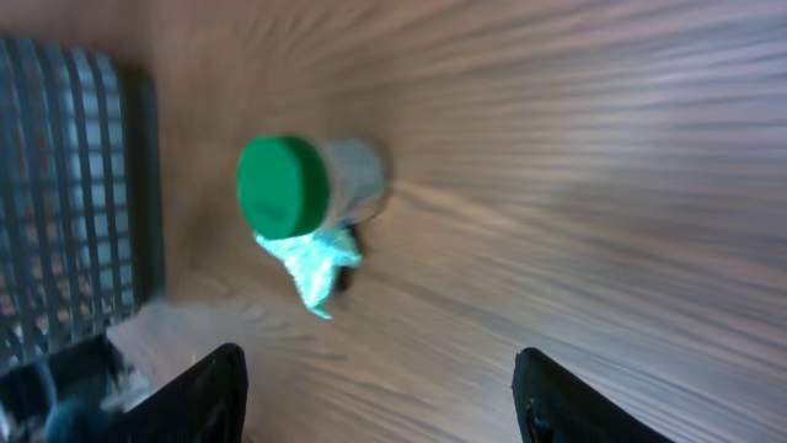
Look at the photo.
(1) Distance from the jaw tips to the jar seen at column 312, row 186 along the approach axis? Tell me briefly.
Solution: About 14.8 cm along the axis.
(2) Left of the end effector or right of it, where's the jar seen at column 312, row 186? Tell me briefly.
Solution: Confirmed: left.
